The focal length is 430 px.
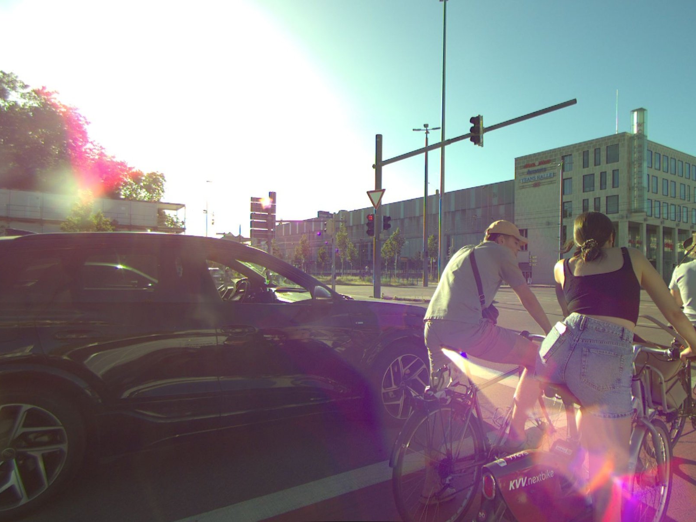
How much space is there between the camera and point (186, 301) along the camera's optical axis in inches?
127

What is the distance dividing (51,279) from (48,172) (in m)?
64.7

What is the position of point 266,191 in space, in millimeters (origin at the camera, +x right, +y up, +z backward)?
(-6278, 5219, -33488)

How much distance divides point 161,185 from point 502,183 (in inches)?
2229

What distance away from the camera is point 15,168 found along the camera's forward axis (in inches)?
1829

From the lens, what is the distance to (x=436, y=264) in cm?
258

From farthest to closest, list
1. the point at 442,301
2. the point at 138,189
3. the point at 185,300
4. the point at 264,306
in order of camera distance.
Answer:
the point at 138,189 > the point at 264,306 > the point at 185,300 > the point at 442,301

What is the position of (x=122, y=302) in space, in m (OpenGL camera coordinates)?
(-1.50, -0.26, -2.88)

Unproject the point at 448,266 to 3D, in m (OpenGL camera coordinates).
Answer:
(0.62, -0.04, -2.62)

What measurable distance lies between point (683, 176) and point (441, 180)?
72.0 meters

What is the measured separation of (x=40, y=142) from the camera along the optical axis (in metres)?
48.7

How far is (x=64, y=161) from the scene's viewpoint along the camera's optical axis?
1976 inches

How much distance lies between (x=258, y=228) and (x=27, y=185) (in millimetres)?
32889

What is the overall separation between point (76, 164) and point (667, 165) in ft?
278

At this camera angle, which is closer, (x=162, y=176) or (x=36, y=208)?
(x=36, y=208)

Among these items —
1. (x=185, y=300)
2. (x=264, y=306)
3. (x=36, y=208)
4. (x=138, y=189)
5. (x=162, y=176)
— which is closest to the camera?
(x=185, y=300)

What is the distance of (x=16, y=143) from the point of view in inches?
1823

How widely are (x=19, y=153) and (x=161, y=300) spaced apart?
63.3 metres

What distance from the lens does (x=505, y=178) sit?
246 ft

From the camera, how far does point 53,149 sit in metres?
52.9

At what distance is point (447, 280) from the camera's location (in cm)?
254

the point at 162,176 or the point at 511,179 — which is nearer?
the point at 162,176

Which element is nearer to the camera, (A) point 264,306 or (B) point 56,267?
(B) point 56,267
